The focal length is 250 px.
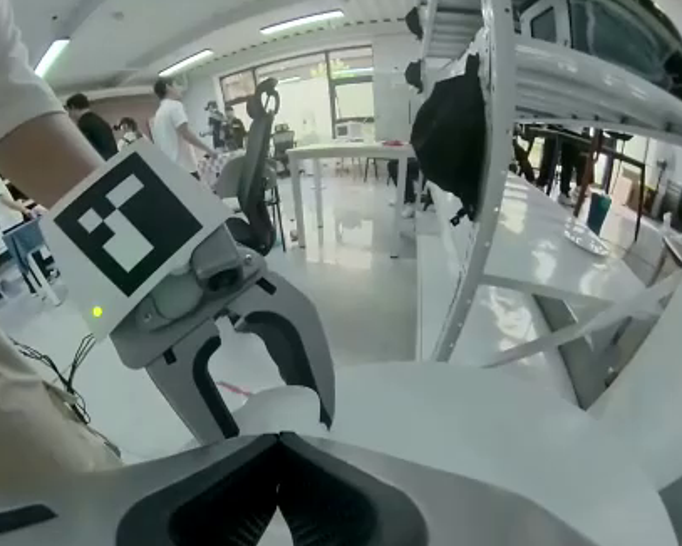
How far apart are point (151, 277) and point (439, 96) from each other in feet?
1.603

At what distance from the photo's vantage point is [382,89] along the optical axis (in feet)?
12.924

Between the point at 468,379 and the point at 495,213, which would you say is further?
the point at 495,213

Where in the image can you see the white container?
(277,414)

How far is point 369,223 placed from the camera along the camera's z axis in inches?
98.66

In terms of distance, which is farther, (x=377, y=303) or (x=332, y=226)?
(x=332, y=226)

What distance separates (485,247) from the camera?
440 millimetres

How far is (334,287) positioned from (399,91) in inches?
156.64

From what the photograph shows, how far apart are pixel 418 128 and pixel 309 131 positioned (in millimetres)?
4841

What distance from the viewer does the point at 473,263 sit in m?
0.460

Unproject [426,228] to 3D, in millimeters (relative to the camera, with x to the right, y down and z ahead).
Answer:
(675, -353, 2034)

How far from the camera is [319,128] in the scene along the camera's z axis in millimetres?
4513

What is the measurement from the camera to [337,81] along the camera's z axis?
4.064 m

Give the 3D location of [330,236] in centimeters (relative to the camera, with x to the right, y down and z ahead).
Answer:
(-8.3, -31.8, 225.5)

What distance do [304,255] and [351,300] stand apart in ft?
2.155

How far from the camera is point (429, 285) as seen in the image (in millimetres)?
1280

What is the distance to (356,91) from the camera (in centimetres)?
410.5

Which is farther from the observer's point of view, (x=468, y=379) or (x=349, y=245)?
(x=349, y=245)
